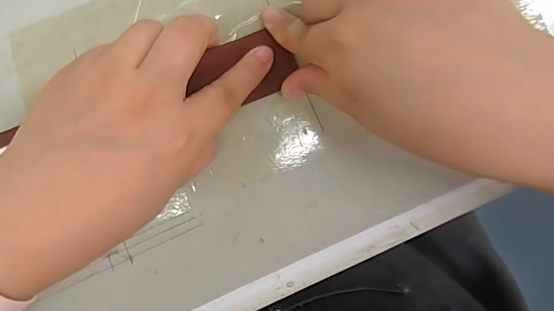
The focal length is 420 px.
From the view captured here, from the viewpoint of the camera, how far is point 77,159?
0.538 ft

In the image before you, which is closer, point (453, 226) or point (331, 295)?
point (331, 295)

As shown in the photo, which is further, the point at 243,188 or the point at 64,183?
the point at 243,188

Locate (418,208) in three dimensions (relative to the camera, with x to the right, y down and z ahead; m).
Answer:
(0.077, 0.028, 0.258)

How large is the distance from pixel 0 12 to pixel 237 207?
0.175 m

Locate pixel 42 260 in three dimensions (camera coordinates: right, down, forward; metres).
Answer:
(-0.091, 0.041, 0.158)

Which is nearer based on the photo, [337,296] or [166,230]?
[166,230]

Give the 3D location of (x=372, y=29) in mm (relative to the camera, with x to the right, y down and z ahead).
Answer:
(35, -48, 164)

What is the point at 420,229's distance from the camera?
0.258m

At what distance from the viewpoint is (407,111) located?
17.1 centimetres

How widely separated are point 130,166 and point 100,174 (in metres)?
0.012

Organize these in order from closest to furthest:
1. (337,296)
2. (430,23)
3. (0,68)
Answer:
(430,23), (0,68), (337,296)

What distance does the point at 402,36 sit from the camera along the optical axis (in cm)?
16.2

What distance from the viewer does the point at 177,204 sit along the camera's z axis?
0.235m

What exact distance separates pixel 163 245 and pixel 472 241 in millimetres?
259

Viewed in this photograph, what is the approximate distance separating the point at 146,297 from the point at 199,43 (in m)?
0.145

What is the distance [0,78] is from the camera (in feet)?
0.706

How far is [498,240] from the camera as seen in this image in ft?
4.114

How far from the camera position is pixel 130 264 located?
9.16 inches

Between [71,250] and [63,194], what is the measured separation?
0.023m

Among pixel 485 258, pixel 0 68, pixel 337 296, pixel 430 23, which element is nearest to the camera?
pixel 430 23

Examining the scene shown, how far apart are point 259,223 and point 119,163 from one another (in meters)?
0.097

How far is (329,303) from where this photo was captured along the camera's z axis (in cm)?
29.5
